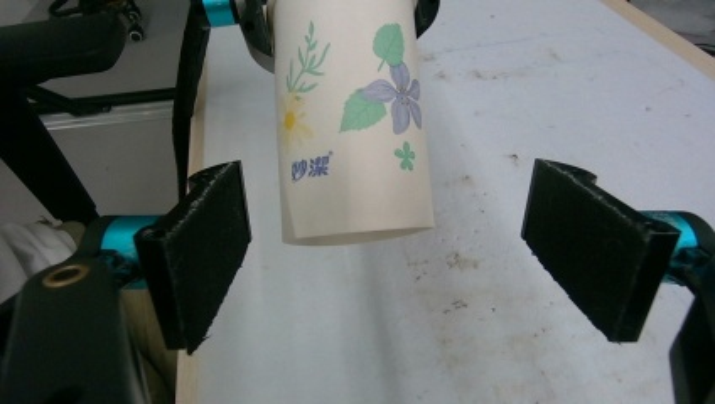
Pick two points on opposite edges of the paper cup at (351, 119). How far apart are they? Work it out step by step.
Physical span ≈ 4.4 cm
Edges: (276, 124), (424, 115)
Span in pixels = √((424 − 276)² + (124 − 115)²) = 148 px
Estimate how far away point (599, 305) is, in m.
0.071
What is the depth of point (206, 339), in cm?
22.1
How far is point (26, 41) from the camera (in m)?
0.343
